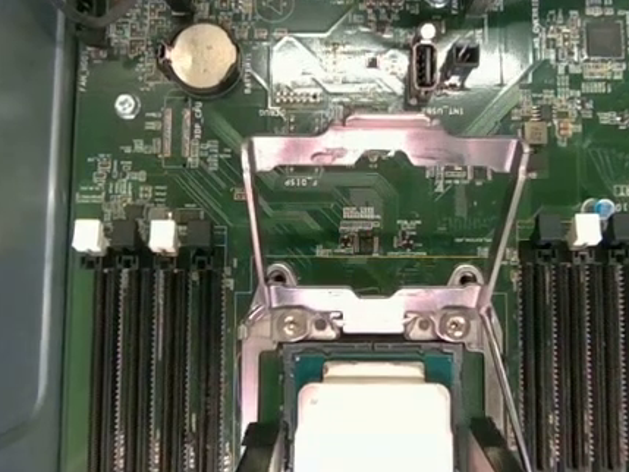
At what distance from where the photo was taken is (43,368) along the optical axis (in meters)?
0.167

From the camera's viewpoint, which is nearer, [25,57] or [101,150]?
[25,57]

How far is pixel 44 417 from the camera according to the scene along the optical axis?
16.8cm

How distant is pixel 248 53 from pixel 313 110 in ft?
0.088

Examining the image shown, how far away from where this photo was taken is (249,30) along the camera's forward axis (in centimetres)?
17.7

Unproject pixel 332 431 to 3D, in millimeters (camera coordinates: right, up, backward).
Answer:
(5, -52, -158)

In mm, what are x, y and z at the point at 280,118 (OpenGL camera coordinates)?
(-10, 36, -175)

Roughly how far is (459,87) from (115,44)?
0.107 meters

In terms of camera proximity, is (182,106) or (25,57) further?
(182,106)

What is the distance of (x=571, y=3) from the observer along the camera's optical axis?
0.173m

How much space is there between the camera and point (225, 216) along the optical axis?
17.5 cm

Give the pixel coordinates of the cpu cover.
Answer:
(380, 139)

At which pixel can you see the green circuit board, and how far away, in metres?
(359, 53), 0.175 metres

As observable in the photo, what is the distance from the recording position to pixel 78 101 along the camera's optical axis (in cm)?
17.8

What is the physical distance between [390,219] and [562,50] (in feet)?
0.245

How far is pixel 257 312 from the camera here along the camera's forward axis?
170 mm

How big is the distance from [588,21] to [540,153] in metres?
0.045

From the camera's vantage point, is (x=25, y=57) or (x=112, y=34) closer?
(x=25, y=57)

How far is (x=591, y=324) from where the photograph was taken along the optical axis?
0.542 ft
